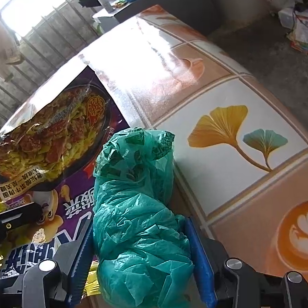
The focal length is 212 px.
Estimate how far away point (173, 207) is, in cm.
13.6
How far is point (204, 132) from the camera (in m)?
0.150
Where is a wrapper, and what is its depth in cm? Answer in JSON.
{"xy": [48, 144], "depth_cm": 20.4}
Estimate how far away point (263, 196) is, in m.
0.109
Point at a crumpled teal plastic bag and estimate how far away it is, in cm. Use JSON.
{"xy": [141, 209], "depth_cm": 9.6}
